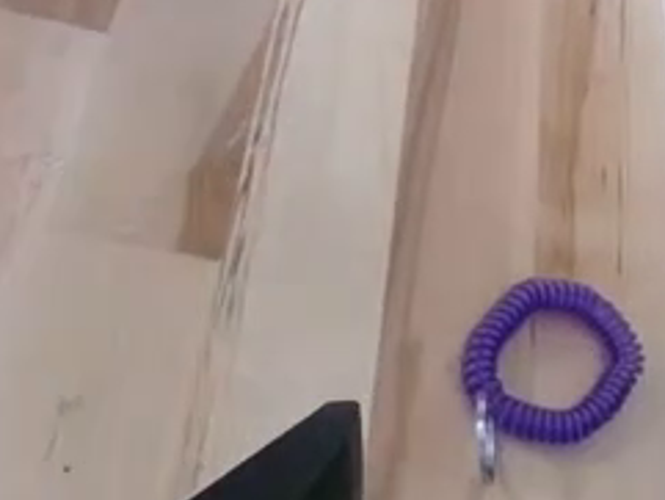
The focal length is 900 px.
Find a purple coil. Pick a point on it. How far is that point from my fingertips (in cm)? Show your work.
Where the fingertips would meet: pixel (527, 459), depth ≈ 11.0 cm
Purple coil: pixel (528, 421), depth ≈ 23.6 cm
Forward = object depth - fingertip depth = 23.6 - 11.0 = 12.6 cm
Right of the fingertips ≈ 1.2 cm
Down from the fingertips ≈ 1.2 cm
Straight-line distance = sqrt(forward^2 + right^2 + down^2) = sqrt(12.6^2 + 1.2^2 + 1.2^2) = 12.7 cm
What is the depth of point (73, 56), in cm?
24.5
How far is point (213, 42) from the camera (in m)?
0.261
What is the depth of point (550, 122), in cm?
28.9
